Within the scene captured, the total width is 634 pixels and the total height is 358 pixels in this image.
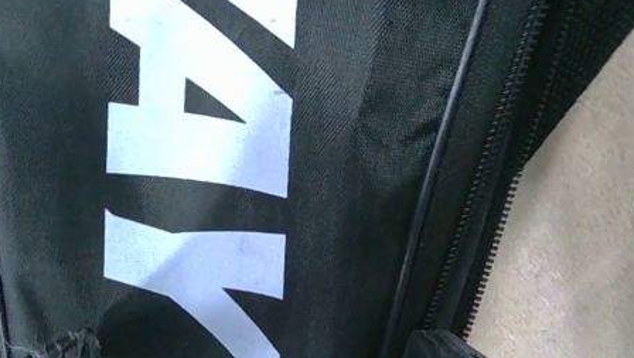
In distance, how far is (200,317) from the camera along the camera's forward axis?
0.147 meters

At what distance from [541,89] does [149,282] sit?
0.332 ft

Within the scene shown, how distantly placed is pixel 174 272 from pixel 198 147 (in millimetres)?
31

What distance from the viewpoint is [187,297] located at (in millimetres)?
147

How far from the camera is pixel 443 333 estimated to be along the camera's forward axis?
142 mm

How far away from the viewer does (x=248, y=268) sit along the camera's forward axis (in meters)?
0.144

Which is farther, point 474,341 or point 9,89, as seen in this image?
point 474,341

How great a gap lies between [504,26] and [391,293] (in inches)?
2.45

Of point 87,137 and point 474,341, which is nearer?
point 87,137

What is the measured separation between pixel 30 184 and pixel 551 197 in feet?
0.426

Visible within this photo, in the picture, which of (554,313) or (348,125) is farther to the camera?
(554,313)

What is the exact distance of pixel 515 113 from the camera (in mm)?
133

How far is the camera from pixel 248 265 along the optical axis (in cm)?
14.3

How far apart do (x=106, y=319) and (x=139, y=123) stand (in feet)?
0.162

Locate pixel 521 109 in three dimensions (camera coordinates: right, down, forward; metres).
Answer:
(0.044, -0.015, 0.134)

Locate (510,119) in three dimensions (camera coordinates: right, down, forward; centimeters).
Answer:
(4.1, -1.2, 13.3)

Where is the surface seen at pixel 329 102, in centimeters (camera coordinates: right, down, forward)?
(0.2, -1.6, 13.4)

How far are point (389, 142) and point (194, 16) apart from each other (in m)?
0.052

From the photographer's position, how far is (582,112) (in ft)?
0.511

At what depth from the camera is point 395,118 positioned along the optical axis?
0.436 ft

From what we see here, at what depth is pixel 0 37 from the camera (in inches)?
5.62
